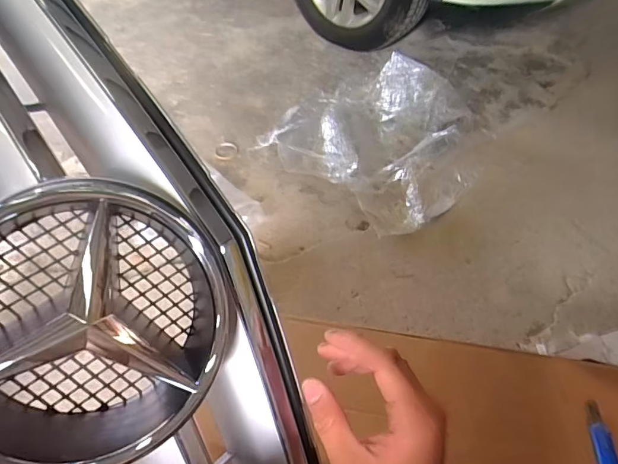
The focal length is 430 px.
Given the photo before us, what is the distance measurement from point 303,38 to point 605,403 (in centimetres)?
191.8

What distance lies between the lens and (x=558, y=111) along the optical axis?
5.231 feet

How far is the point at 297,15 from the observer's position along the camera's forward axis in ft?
7.459

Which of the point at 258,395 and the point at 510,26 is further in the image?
the point at 510,26

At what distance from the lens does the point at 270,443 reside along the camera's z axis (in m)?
0.364

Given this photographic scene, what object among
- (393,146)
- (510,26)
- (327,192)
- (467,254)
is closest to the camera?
(467,254)

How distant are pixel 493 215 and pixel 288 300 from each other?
64.8 cm

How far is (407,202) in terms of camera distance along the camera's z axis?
50.27 inches

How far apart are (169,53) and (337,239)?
1363mm

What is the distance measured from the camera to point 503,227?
1225 mm

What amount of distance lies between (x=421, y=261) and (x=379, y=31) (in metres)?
1.130

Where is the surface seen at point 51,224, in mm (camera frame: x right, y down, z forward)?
(-188, -5, 314)

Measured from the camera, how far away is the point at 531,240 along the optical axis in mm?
1180

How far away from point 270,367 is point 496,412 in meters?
0.537

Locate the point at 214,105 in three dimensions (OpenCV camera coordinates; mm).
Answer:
(-379, -505, 1720)

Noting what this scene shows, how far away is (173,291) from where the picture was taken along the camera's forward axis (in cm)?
34.6

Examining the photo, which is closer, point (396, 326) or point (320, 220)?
point (396, 326)

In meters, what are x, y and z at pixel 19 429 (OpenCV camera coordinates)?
(-0.199, 0.135, 0.295)

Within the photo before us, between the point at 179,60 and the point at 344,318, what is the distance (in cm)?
152.2

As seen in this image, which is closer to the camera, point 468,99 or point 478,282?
point 478,282

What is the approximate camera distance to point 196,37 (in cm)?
208.1

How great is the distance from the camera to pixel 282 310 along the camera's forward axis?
106.2 cm

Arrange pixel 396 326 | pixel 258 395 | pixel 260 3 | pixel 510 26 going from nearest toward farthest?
pixel 258 395
pixel 396 326
pixel 510 26
pixel 260 3
